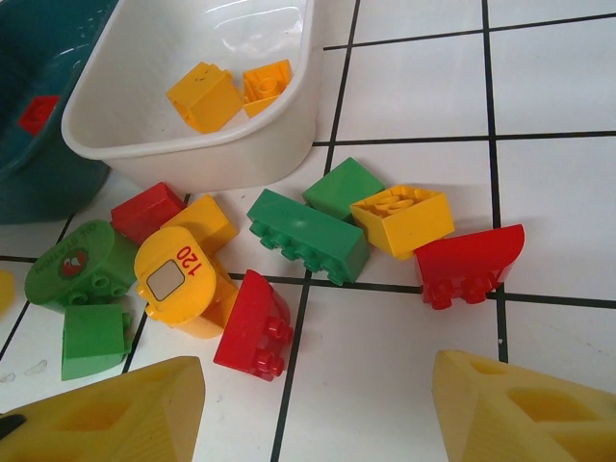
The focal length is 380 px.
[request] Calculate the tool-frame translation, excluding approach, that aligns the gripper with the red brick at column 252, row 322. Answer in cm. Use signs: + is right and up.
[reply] (-2.8, -4.5)
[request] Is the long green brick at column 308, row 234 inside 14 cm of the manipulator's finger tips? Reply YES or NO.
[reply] YES
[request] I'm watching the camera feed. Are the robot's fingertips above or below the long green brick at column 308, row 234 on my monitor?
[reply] below
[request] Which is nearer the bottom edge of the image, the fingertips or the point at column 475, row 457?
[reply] the point at column 475, row 457
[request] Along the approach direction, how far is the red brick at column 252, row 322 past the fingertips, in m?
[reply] 0.074
